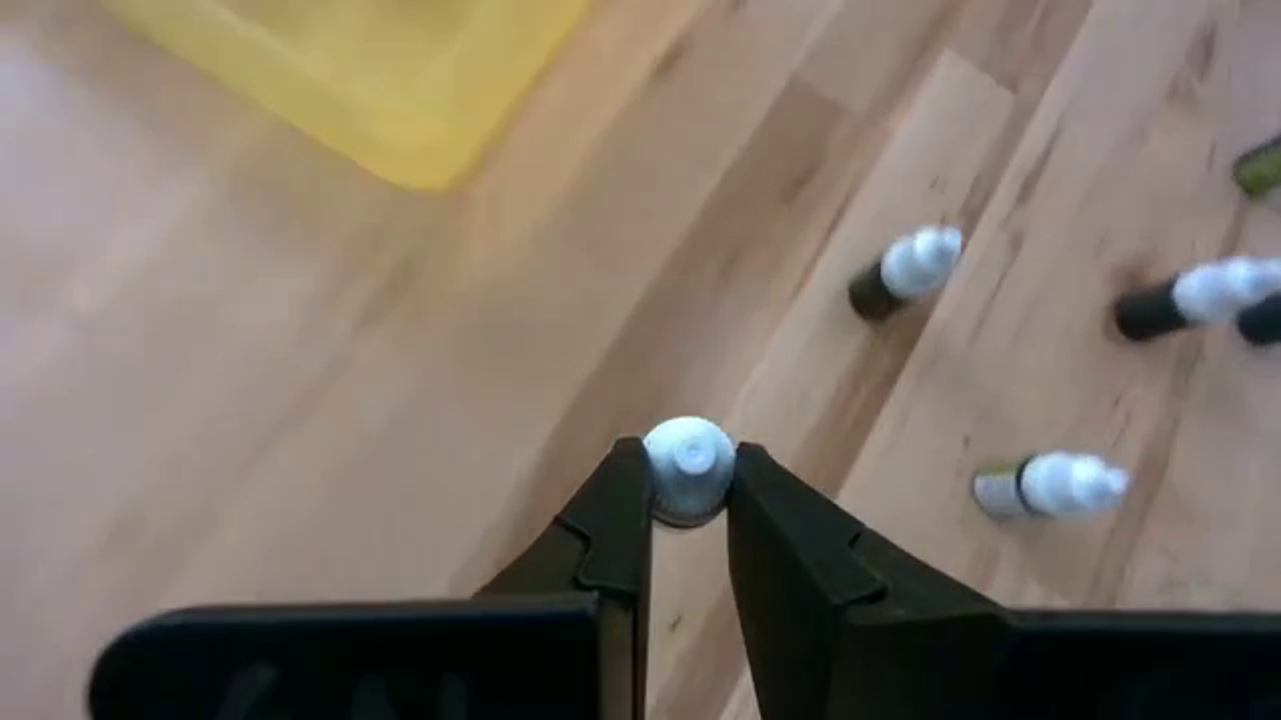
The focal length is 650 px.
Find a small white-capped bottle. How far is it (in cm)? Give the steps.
Pixel: (1061, 483)
Endpoints: (973, 485), (1127, 485)
Size in the image = 1127 − 973 = 154 px
Actual size ≈ 4.6 cm
Depth = focal length × actual size ÷ size in the image = 650 × 4.6 ÷ 154 = 19.4 cm
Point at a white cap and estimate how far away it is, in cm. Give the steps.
Pixel: (687, 443)
Endpoints: (685, 417), (701, 523)
Size in the image = √((701 − 685)² + (523 − 417)²) = 107 px
Actual size ≈ 1.8 cm
Depth = focal length × actual size ÷ size in the image = 650 × 1.8 ÷ 107 = 10.9 cm
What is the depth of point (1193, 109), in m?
0.265
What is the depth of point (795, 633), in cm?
6.9
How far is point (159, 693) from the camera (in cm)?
3.6
